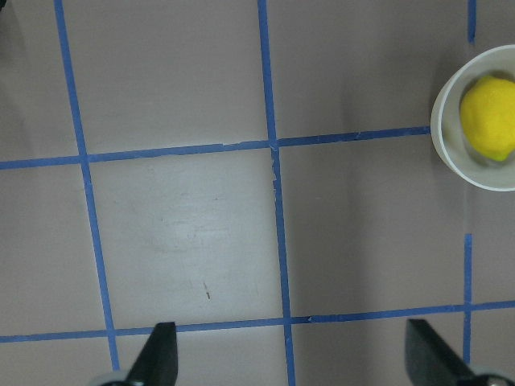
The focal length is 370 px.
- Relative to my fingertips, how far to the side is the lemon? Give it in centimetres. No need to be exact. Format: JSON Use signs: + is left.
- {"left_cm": -23}
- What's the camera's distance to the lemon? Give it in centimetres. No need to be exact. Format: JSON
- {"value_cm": 40}
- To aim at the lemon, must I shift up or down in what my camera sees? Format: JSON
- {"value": "up"}
